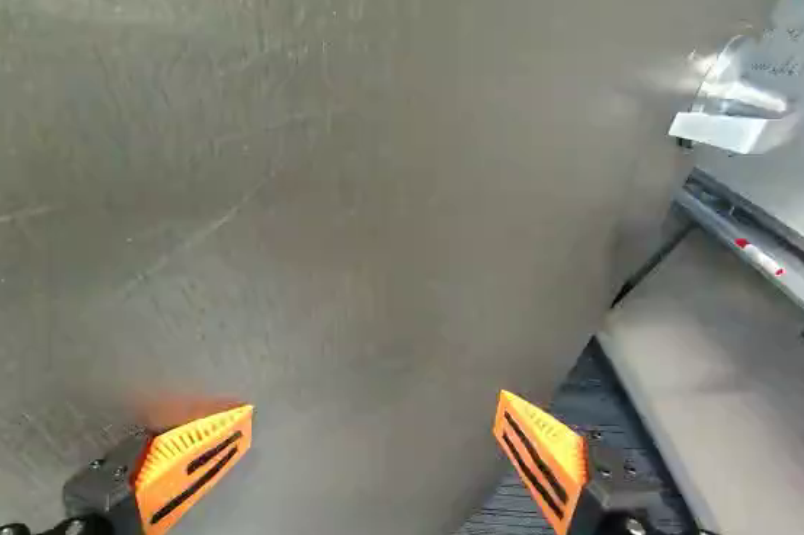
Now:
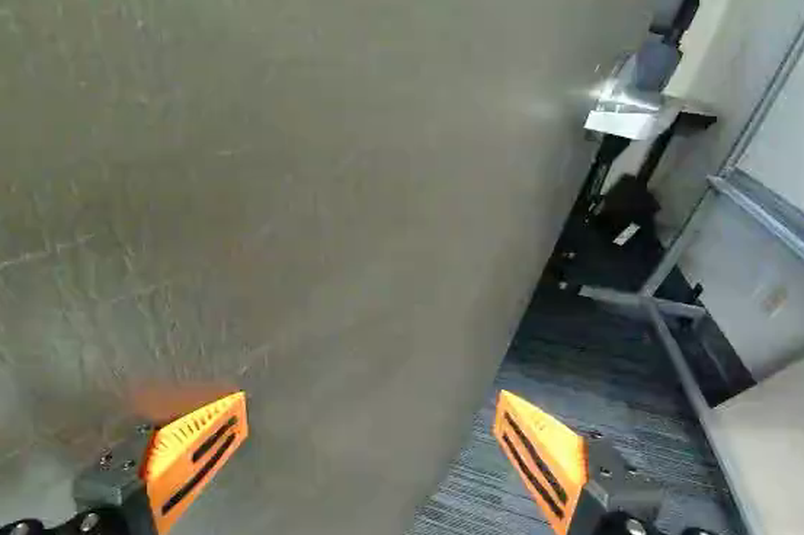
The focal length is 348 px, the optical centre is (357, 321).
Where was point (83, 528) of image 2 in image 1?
on the gripper
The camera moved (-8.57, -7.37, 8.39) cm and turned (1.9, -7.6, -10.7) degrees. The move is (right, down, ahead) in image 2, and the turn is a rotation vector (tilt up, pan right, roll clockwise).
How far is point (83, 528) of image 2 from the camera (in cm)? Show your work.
Same point in image 1: it moves with the camera, so can't triangulate
Depth: about 9.8 cm
